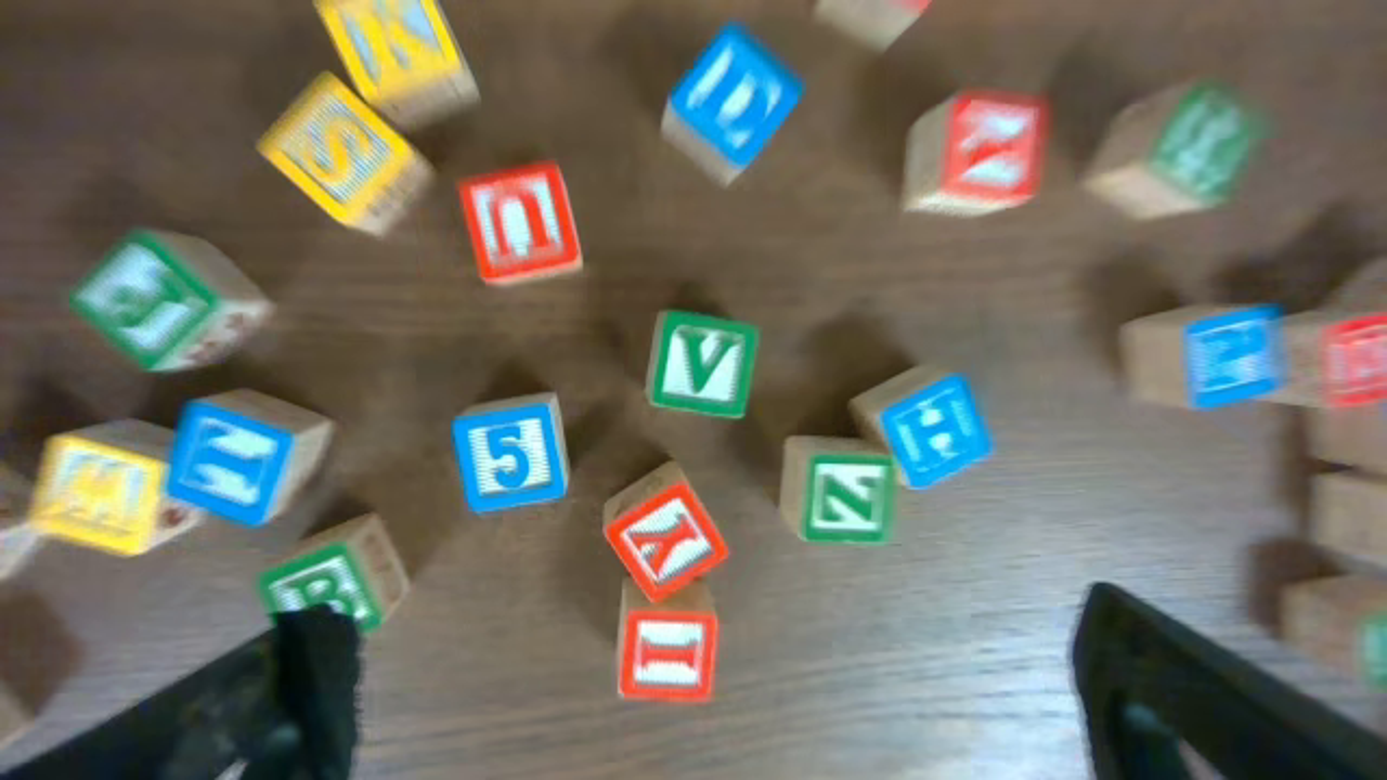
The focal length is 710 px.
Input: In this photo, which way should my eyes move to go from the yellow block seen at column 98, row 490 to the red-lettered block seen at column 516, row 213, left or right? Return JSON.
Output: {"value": "right"}
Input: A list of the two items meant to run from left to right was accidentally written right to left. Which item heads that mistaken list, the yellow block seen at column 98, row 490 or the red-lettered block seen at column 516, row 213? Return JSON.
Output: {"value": "the red-lettered block"}
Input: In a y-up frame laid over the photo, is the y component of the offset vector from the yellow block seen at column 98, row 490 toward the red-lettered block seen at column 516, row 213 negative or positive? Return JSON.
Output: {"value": "positive"}
